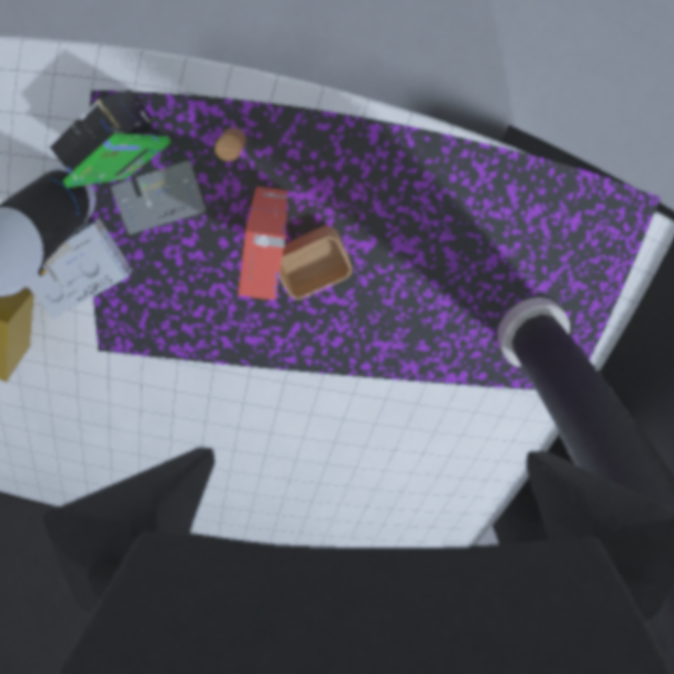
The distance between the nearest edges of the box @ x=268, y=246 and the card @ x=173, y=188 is 4.8 centimetres.
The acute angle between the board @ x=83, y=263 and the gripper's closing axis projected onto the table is 22 deg.
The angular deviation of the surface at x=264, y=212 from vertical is 0 deg.
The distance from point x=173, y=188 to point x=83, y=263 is 12.8 centimetres.
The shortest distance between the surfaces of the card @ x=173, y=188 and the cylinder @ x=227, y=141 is 3.5 centimetres.
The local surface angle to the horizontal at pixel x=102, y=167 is 73 deg.
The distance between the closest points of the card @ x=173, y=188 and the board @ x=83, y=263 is 2.0 centimetres.
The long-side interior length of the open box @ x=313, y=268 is 6.4 centimetres.
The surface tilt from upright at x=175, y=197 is 90 deg.
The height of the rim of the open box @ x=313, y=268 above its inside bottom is 2.9 centimetres.
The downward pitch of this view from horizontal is 57 deg.
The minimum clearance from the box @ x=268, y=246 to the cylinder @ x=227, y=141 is 4.0 centimetres.
